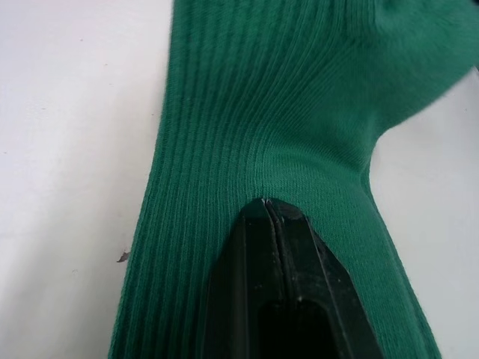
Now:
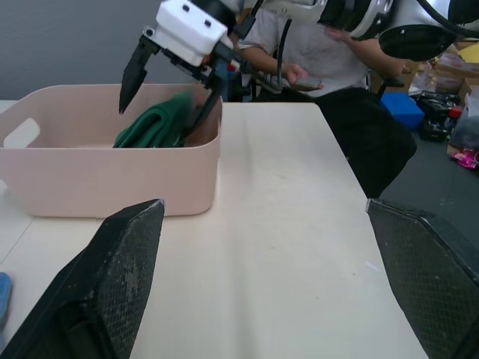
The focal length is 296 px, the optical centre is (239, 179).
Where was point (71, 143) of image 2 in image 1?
out of view
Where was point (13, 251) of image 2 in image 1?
out of view
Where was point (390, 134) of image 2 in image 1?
out of view
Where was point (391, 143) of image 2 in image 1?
out of view
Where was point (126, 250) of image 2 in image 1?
on the gripper
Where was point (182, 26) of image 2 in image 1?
out of view
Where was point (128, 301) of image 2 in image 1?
on the gripper
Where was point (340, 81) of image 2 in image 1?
out of view
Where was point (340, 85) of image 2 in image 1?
out of view
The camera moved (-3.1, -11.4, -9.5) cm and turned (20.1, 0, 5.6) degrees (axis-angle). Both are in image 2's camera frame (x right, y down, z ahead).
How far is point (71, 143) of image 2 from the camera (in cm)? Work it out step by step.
Match in image 1: out of view, so can't triangulate
Estimated depth ~ 43.5 cm
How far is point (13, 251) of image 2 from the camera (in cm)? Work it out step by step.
Match in image 1: out of view, so can't triangulate
Estimated depth ~ 30.2 cm
